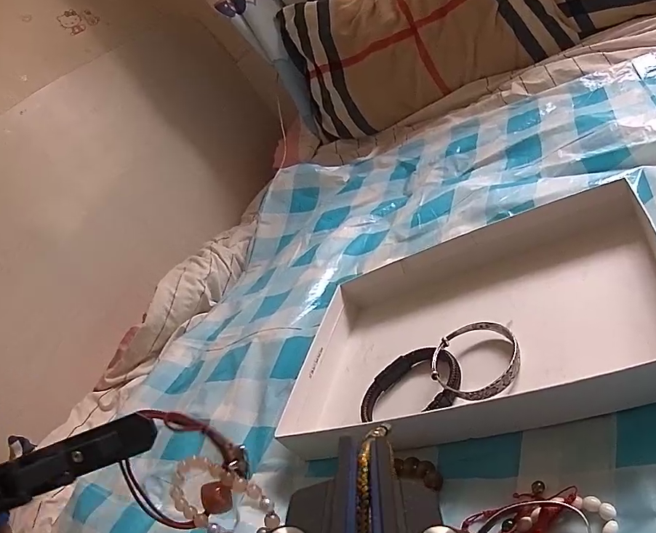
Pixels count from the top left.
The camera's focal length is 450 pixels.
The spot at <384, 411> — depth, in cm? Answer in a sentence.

Seen from the camera, the spot at <384, 411> lies at a depth of 31.7 centimetres.

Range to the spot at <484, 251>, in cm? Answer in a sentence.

In camera coordinates, the spot at <484, 251> has a depth of 37.3 centimetres.

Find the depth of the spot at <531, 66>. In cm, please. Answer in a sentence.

The spot at <531, 66> lies at roughly 76.0 centimetres from the camera.

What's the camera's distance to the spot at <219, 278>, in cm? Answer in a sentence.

In this image, the depth of the spot at <219, 278> is roughly 85.0 centimetres.

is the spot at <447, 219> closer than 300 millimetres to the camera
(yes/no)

No.

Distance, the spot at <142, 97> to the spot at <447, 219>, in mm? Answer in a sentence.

The 3D distance between the spot at <142, 97> and the spot at <447, 219> comes to 957 millimetres.

